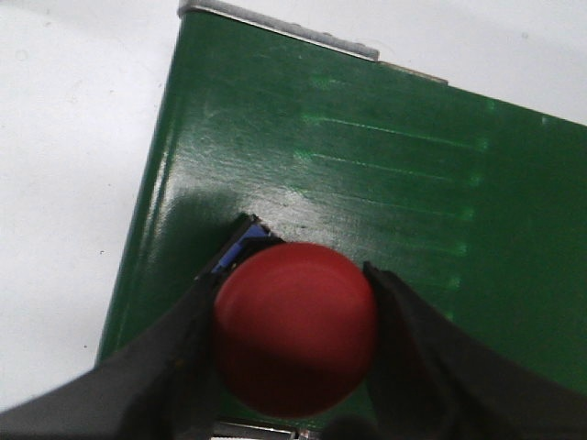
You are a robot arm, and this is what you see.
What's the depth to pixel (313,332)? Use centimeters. 9.9
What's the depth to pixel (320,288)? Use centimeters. 10.2
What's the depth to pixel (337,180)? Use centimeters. 18.2
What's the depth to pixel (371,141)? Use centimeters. 18.5
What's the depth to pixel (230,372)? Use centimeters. 9.9
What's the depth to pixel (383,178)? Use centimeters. 18.5
